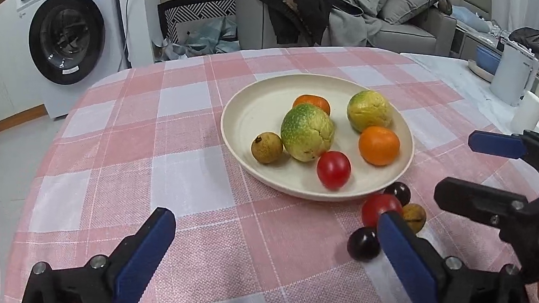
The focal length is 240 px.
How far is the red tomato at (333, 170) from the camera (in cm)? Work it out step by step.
Physical size ≈ 2.8 cm
Endpoints: (316, 170), (351, 170)
Apparent size = 351 − 316 = 35 px
Depth = focal length × physical size ÷ apparent size = 240 × 2.8 ÷ 35 = 19.2 cm
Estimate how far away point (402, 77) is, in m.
0.394
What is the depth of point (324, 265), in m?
0.150
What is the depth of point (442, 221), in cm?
17.1
